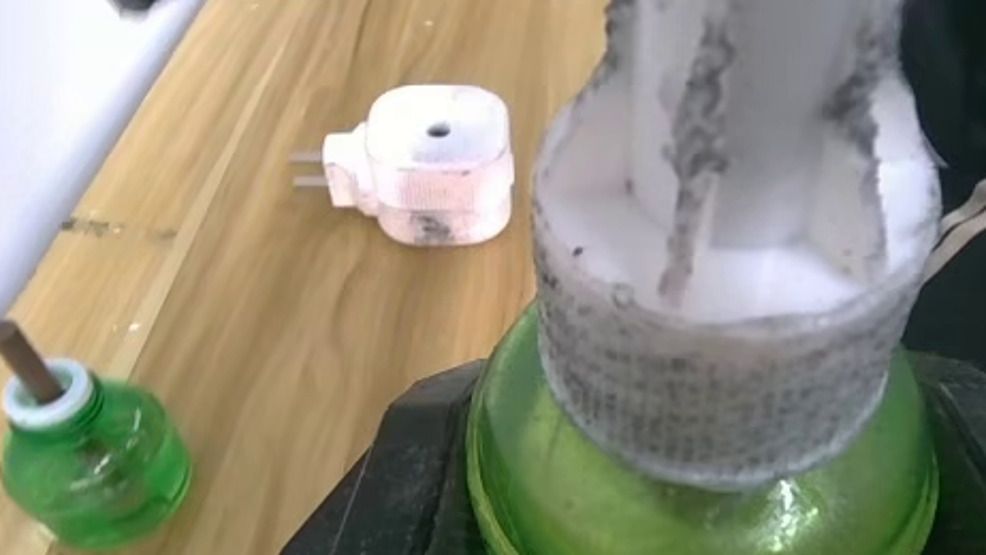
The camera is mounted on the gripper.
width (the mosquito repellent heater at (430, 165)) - 73 millimetres
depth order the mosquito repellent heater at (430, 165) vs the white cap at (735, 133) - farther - The mosquito repellent heater
